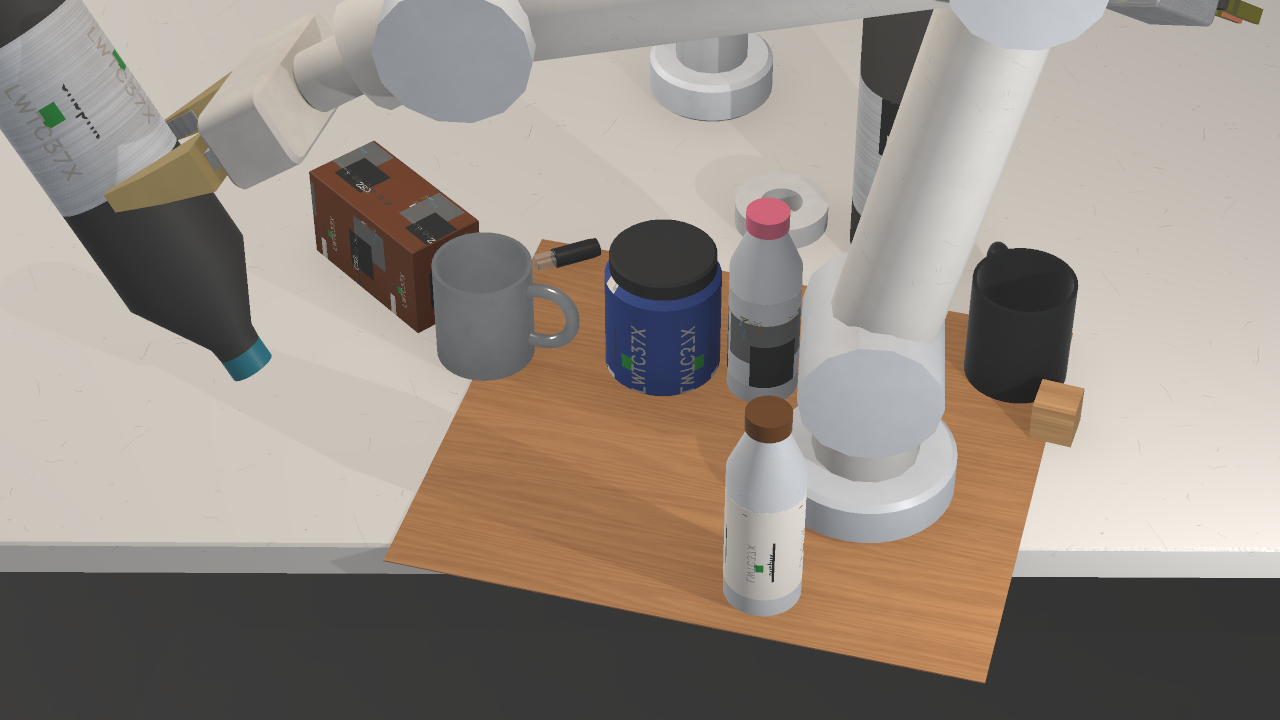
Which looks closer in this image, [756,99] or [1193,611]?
[756,99]

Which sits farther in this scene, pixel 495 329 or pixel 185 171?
pixel 495 329

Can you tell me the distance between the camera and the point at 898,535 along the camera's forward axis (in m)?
1.843

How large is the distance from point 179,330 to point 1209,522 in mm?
698

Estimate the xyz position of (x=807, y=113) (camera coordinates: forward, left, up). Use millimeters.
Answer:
(2217, -134, 198)

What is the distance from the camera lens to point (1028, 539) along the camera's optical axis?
185.2cm

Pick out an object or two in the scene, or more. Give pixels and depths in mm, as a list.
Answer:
- jar (663, 307): 1900 mm
- mug (491, 307): 1929 mm

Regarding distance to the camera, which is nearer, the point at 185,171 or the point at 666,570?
the point at 185,171

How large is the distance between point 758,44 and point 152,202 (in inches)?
26.75

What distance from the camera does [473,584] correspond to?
3.092 m

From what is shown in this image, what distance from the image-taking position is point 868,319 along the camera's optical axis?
175.5 centimetres

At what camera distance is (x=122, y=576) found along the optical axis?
3.102 meters

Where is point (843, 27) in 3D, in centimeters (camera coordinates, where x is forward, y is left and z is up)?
(230.9, -17.0, 27.8)

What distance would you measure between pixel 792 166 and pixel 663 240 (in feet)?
0.878

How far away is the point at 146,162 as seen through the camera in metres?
1.733

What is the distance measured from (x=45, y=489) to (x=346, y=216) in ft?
0.990

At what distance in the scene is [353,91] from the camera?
1.685 metres

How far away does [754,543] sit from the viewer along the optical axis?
1.755 meters
